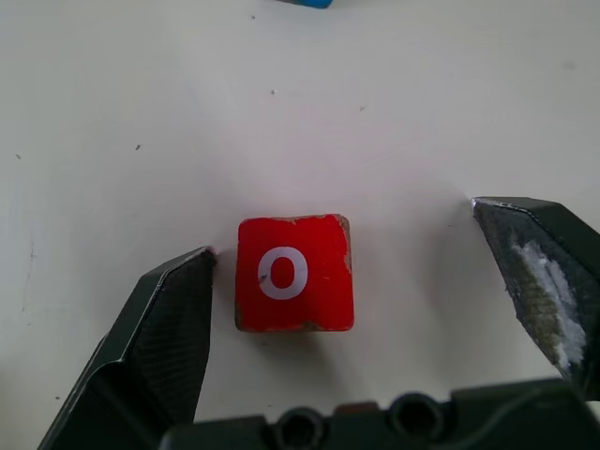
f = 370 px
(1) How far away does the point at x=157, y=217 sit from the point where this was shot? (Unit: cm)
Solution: 11.9 centimetres.
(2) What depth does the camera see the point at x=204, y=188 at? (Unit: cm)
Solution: 11.9 centimetres.
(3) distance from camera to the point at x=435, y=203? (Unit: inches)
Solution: 4.2 inches.
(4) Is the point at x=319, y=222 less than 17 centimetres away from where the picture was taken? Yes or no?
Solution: Yes.
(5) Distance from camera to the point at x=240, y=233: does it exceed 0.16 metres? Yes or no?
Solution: No.
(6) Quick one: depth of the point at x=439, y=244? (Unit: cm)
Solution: 10.4 centimetres.
